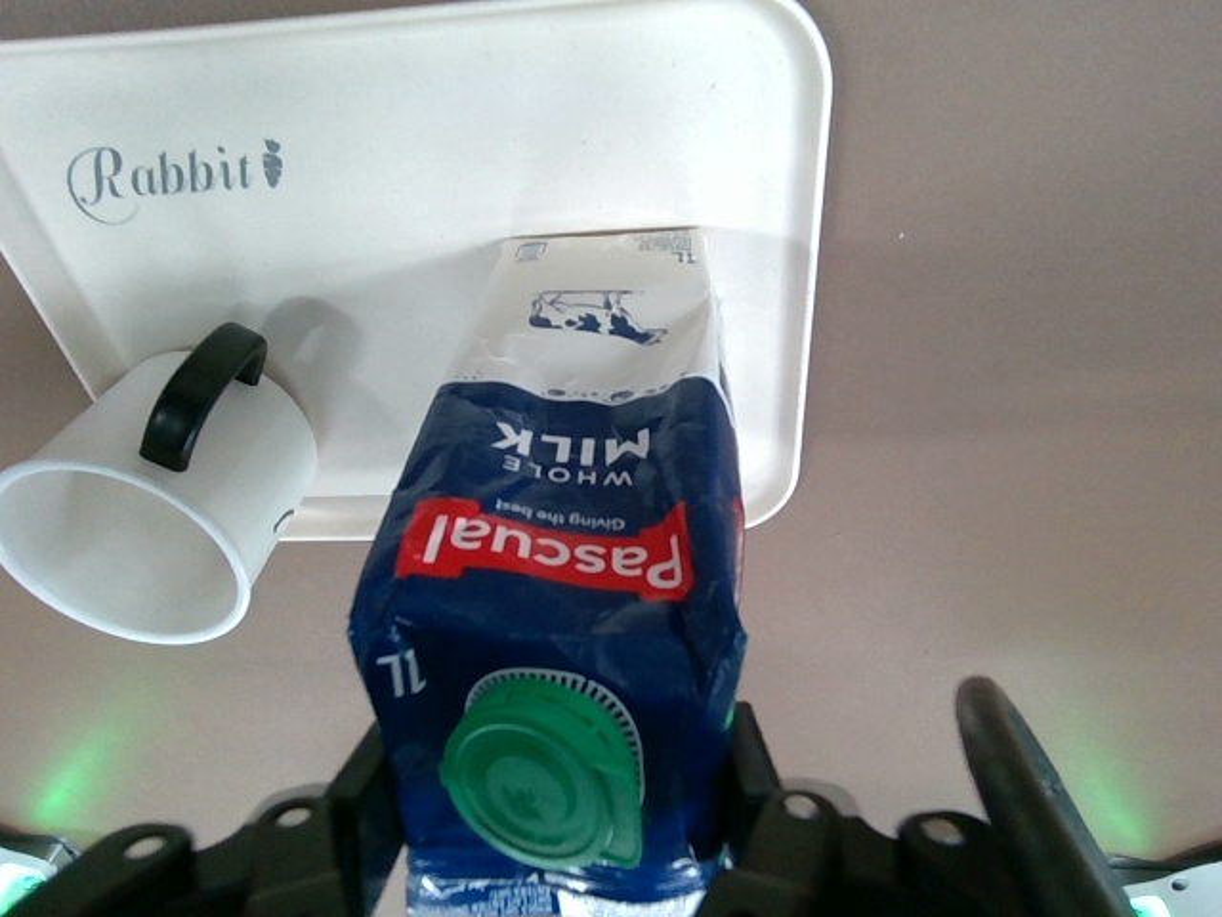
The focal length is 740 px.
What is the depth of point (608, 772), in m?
0.121
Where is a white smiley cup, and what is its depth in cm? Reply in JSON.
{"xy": [142, 524], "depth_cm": 31.0}
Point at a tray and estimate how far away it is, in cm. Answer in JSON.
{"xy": [316, 180], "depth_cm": 26.8}
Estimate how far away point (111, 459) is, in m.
0.248
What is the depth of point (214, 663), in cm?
46.0
